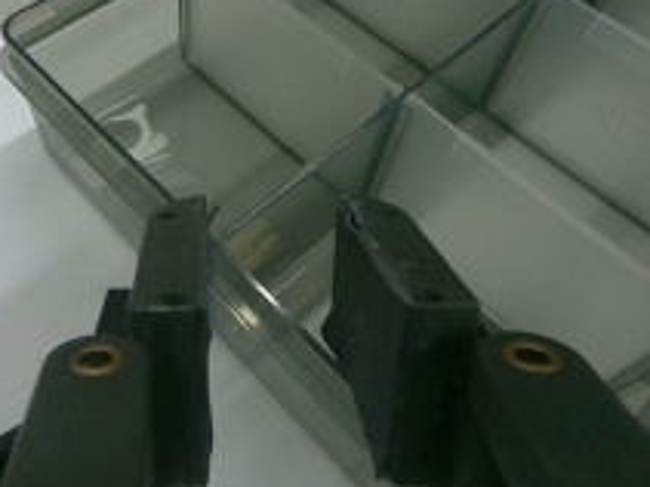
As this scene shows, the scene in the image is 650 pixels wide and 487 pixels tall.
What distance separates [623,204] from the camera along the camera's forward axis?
0.564ft

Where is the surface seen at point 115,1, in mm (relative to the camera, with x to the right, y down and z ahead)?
(-47, -55, 143)

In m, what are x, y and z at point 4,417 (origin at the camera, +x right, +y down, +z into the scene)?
(-0.063, 0.035, 0.126)

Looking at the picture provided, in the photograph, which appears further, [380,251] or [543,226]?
[543,226]

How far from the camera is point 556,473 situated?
5.6 centimetres

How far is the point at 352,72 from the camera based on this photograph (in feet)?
0.404

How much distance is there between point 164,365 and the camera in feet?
0.235

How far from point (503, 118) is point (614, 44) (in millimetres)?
36

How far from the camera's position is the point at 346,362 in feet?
0.307

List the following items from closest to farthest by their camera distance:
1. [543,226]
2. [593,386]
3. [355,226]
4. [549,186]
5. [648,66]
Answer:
[593,386] < [355,226] < [543,226] < [648,66] < [549,186]

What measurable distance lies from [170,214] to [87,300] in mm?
59

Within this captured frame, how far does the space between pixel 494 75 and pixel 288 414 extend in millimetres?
95

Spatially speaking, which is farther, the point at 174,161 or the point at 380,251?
the point at 174,161

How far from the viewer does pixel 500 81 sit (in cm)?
17.4

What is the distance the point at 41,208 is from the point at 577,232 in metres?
0.113

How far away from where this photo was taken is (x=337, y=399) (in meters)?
0.090

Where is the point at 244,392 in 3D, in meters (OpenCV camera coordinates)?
(-0.017, 0.030, 0.137)

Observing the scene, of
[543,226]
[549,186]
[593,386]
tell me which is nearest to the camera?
[593,386]

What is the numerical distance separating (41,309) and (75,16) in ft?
0.210

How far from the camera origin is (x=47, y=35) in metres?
0.133

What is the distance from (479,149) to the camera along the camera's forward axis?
124mm
